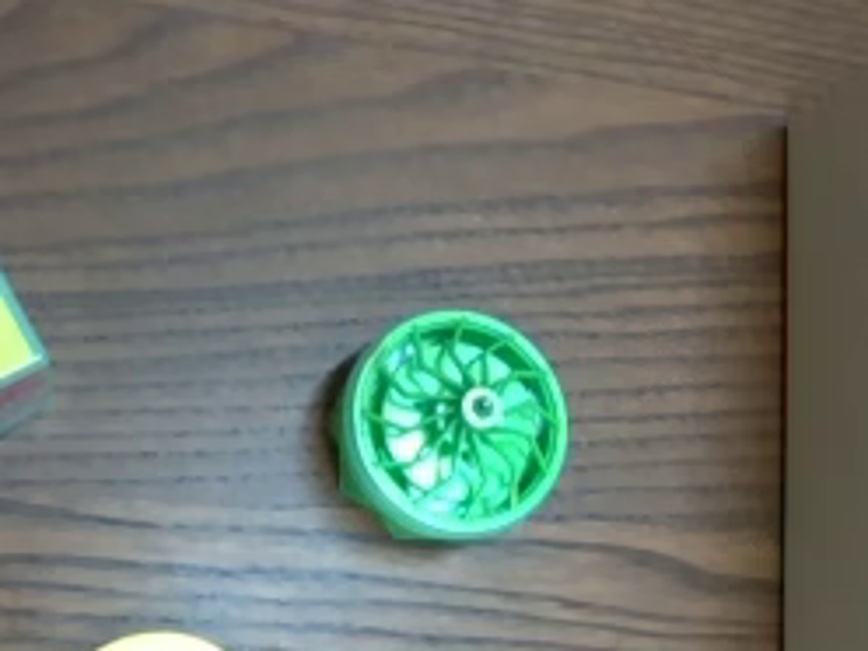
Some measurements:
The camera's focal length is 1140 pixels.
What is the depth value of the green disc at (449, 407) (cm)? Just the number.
25.3
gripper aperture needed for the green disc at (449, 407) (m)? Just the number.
0.053
